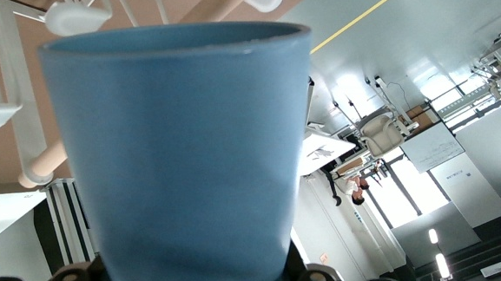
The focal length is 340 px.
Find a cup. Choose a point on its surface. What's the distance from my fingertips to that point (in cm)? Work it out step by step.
Where the fingertips would meet: at (204, 240), depth ≈ 16.4 cm
Cup: at (181, 117), depth ≈ 7.2 cm
Ahead = object depth − fingertip depth = 7.2 − 16.4 = -9.2 cm
Right of the fingertips ≈ 0.1 cm
Down from the fingertips ≈ -6.1 cm
Straight-line distance = √(ahead² + right² + down²) = √((-9.2)² + 0.1² + (-6.1)²) = 11.0 cm
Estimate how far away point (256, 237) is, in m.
0.095
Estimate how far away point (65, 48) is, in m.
0.102
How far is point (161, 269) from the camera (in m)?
0.094
